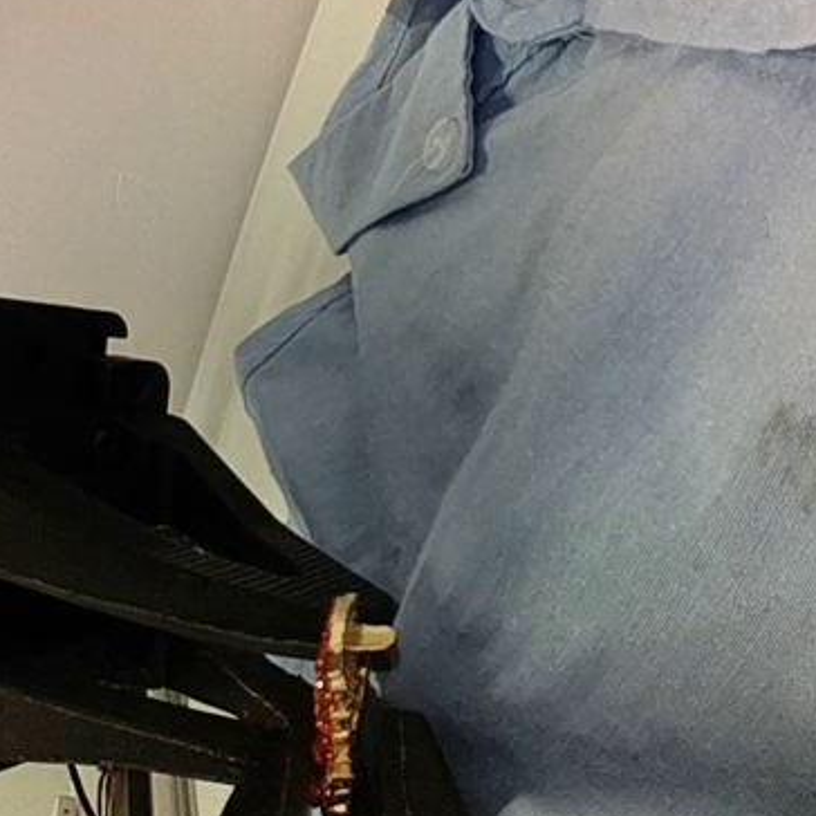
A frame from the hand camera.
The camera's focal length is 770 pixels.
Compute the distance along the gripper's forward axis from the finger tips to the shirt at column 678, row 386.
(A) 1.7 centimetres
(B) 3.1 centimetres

(A)

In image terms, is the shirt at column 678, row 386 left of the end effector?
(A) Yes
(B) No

(B)

